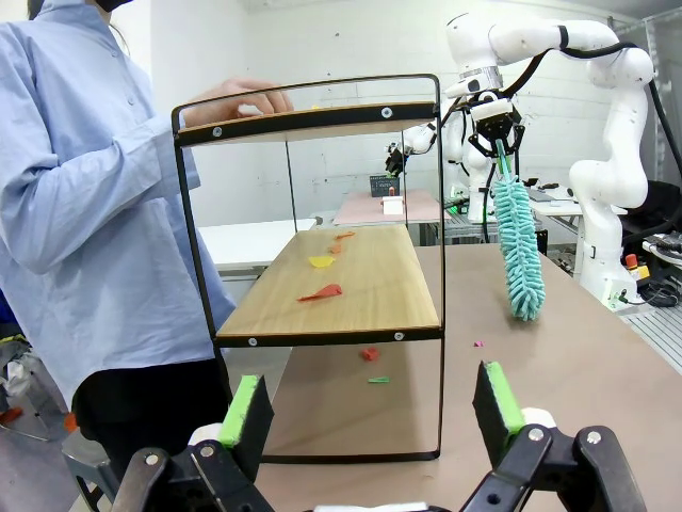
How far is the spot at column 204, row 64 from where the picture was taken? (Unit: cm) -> 226.5
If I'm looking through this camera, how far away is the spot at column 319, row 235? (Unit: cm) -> 65.9
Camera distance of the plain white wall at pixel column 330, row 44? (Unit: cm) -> 320.5
